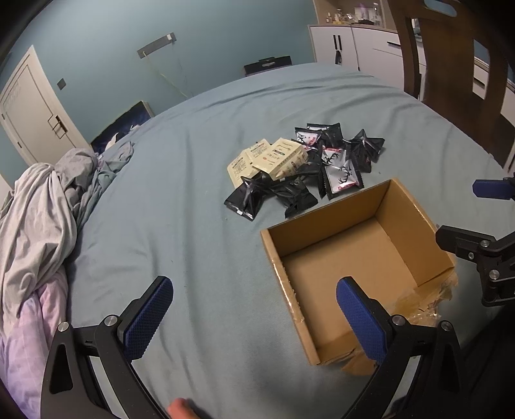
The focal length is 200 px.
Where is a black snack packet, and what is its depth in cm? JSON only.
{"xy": [245, 201], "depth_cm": 29.3}
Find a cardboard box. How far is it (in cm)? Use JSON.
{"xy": [374, 236], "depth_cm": 23.3}
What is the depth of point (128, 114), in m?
1.272
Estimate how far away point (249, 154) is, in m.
0.340
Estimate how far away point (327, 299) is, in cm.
20.5
